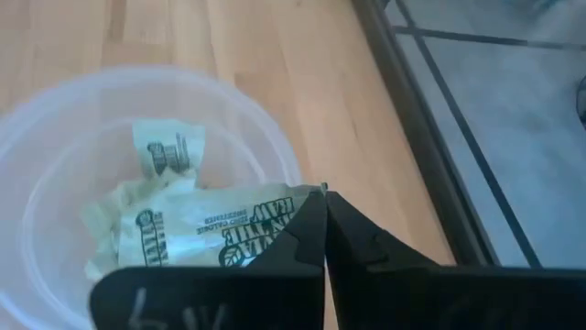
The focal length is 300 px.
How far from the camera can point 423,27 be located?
84.00 inches

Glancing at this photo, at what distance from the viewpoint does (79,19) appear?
0.748 ft

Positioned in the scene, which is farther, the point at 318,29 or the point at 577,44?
the point at 577,44

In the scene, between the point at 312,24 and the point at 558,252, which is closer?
the point at 312,24

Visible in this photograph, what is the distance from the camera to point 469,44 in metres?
2.169

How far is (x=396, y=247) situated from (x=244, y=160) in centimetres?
16.2

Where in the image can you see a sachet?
(233, 225)

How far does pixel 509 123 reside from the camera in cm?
184.9

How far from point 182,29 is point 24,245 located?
0.630ft

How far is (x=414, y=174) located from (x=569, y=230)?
192.1 centimetres

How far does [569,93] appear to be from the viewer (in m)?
2.221

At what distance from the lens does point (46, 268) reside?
157 mm

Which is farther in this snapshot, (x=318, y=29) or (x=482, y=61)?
(x=482, y=61)

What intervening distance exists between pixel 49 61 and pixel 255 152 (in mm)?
157

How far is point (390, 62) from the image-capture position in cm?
29.9

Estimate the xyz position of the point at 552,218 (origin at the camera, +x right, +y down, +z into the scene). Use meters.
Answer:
(1.395, 0.285, 1.560)

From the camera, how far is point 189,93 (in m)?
0.226

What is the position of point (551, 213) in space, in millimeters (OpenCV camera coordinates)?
(1406, 259, 1578)
